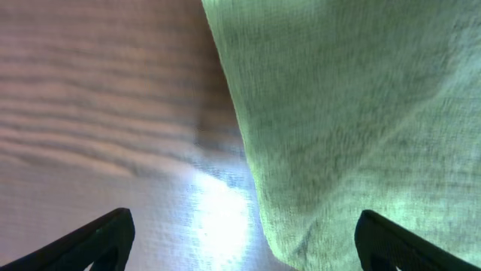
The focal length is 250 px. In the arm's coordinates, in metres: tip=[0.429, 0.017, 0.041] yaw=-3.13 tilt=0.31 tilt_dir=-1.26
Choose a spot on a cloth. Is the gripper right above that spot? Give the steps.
Cloth: at (353, 72)
Spot straight below the gripper: (248, 180)
Offset right in the image ~ 0.054 m
Offset up in the image ~ 0.061 m
Image right, in the arm's axes = (cos(yaw), sin(yaw)) = (cos(-3.13), sin(-3.13)) = (-1.000, -0.012)
Image up, in the arm's axes = (-sin(yaw), cos(yaw)) = (0.012, -1.000)
Move = offset right * image right + offset up * image up = 0.054 * (-1.000, -0.012) + 0.061 * (0.012, -1.000) = (-0.053, -0.062) m
Goal = tip + move = (0.429, 0.017) + (-0.053, -0.062) = (0.376, -0.045) m
Length of the move = sqrt((-0.053)**2 + (-0.062)**2) = 0.082 m
Lined up (within 0.02 m)? 0.082 >= 0.02, so no
